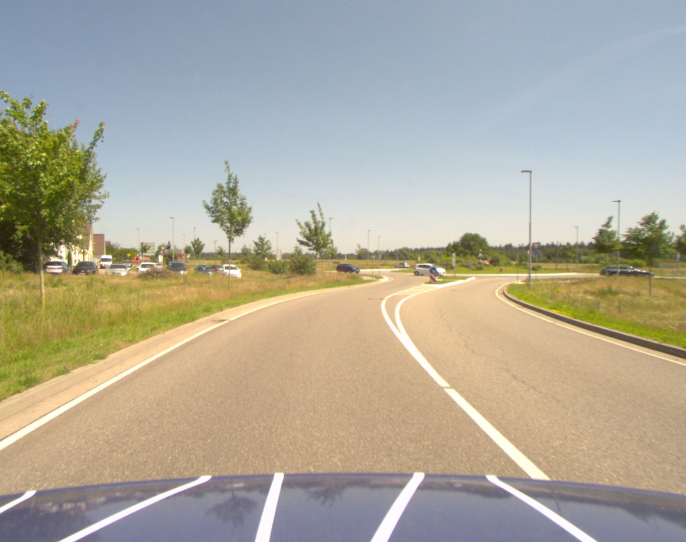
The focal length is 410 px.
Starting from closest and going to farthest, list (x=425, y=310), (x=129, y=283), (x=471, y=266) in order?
(x=425, y=310) < (x=129, y=283) < (x=471, y=266)

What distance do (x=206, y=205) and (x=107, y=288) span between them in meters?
7.41

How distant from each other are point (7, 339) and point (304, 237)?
33.5 m

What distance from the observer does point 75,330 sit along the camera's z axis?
26.7 ft

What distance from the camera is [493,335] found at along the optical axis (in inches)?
435

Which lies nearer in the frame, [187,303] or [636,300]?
[187,303]

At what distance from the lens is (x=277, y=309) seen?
15.3 m

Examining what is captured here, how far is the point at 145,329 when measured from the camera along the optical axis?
9165 mm

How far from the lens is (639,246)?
24.9 m

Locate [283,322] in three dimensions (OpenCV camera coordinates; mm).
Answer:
(-1821, 1472, 11826)

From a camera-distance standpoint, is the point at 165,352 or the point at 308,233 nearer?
the point at 165,352

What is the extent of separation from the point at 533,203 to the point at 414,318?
20598 mm

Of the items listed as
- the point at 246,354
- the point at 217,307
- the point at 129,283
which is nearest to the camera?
the point at 246,354

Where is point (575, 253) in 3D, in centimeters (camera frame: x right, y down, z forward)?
(4186, -325, 8479)

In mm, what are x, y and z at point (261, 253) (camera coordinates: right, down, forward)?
(-14029, -2975, 66673)

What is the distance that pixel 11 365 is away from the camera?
5839 mm

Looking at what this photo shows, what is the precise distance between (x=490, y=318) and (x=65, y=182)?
44.7 feet

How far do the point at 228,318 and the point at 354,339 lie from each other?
16.3ft

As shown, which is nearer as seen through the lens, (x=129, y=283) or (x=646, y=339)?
(x=646, y=339)

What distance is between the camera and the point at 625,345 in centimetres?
1043

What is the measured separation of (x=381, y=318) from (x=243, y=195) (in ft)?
49.3

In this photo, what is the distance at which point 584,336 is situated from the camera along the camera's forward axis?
39.7 ft

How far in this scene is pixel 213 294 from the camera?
17.4 m
